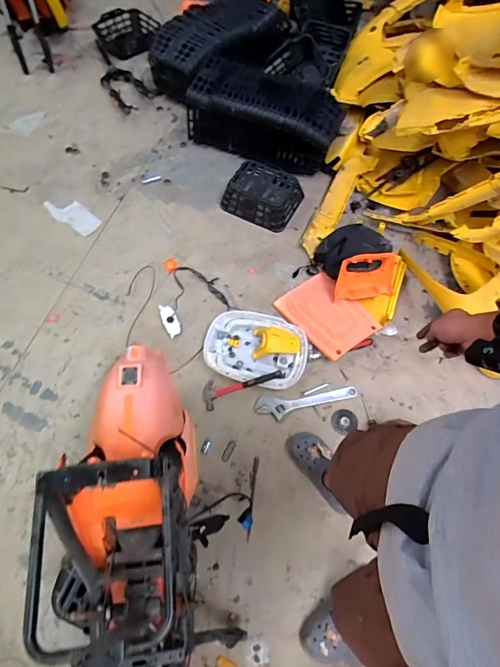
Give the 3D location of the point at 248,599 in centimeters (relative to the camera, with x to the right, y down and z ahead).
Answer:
(-0.5, 73.0, 107.3)

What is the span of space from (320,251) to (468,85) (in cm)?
85.3

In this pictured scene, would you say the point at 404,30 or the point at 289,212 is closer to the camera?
the point at 289,212

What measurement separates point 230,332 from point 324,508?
648 millimetres

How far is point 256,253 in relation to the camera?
158.3 cm

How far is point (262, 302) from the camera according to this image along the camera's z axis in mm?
1512

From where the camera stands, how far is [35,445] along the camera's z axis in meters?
1.250

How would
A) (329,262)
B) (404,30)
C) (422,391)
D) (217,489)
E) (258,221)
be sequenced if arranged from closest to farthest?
(217,489) → (422,391) → (329,262) → (258,221) → (404,30)

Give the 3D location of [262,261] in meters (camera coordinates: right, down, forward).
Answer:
(0.051, -0.289, 1.568)

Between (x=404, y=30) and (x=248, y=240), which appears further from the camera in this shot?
(x=404, y=30)

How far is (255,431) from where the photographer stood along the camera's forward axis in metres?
1.280

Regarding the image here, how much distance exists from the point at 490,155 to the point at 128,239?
148.1 cm

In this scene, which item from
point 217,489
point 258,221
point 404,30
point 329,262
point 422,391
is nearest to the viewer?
point 217,489

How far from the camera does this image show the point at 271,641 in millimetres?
1028

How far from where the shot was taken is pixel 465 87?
1527 mm

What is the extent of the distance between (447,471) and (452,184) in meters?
1.768

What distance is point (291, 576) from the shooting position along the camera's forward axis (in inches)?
43.32

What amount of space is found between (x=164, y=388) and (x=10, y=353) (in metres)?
0.747

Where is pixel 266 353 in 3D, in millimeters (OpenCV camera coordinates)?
(58, 70, 1344)

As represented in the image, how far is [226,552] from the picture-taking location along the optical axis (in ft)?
3.677

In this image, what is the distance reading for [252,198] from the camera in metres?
1.606

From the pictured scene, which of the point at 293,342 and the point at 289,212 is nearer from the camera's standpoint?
the point at 293,342

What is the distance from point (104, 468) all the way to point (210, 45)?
6.398 ft
